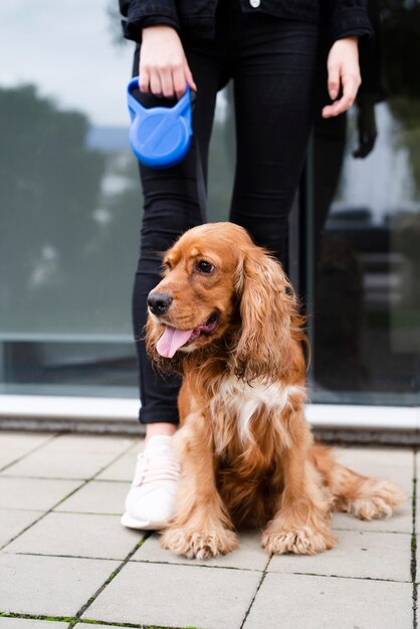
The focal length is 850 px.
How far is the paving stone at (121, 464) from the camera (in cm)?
322.7
